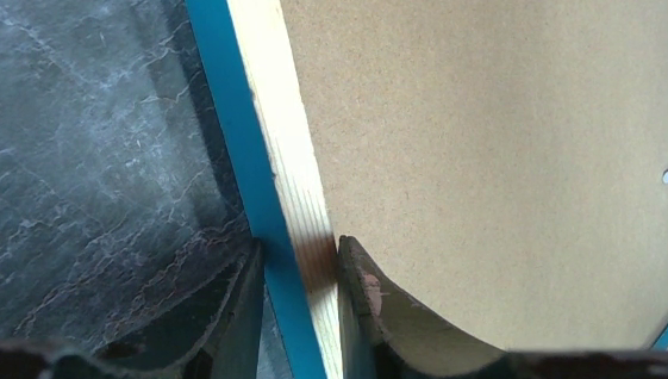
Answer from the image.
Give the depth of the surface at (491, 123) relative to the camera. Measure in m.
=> 0.207 m
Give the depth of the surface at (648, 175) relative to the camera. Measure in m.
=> 0.327 m
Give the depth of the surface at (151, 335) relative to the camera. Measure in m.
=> 0.079 m
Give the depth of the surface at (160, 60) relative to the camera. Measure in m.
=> 0.126 m
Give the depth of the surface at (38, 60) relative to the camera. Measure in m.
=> 0.108 m
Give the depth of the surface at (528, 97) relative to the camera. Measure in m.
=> 0.223 m
